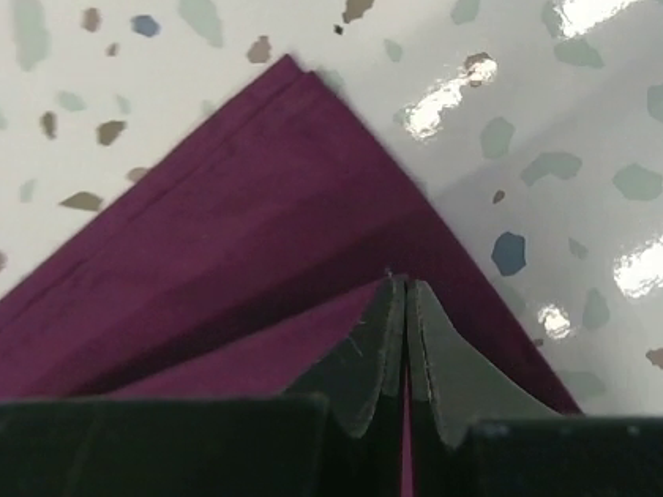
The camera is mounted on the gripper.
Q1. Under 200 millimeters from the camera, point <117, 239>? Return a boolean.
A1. false

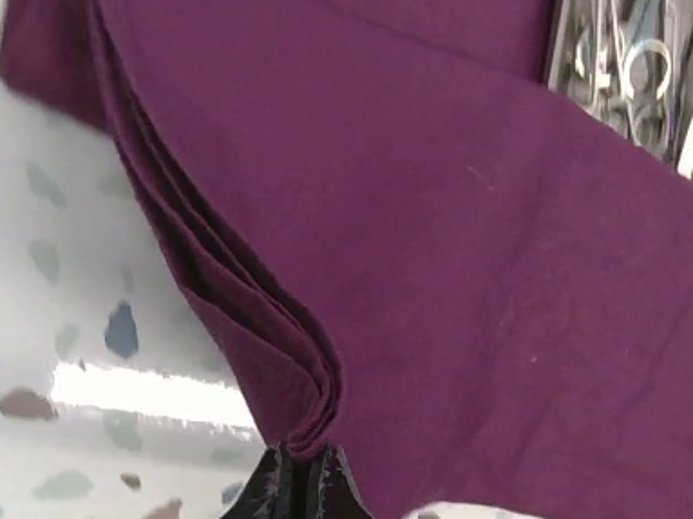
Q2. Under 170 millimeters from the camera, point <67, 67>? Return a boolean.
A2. false

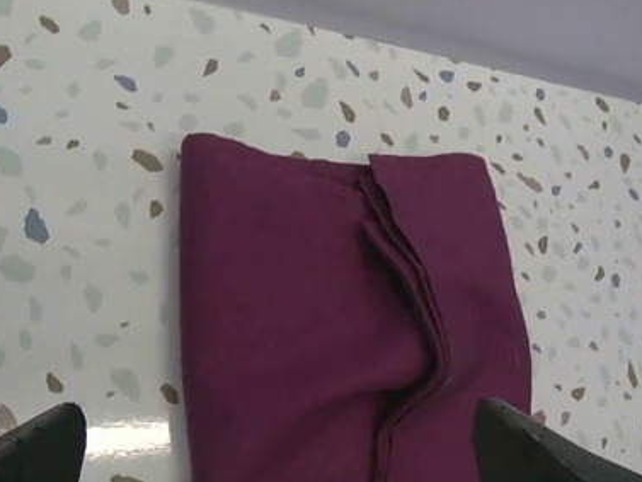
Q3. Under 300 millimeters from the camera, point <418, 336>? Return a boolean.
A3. false

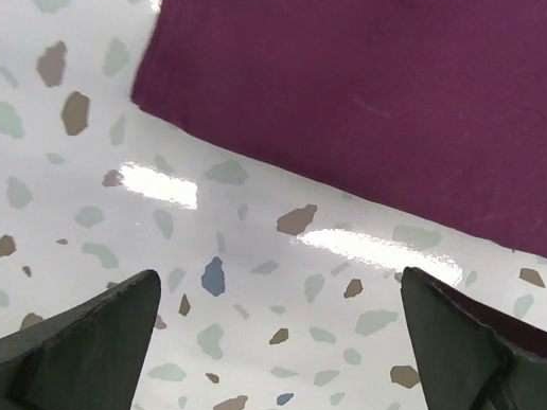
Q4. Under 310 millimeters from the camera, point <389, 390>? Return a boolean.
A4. true

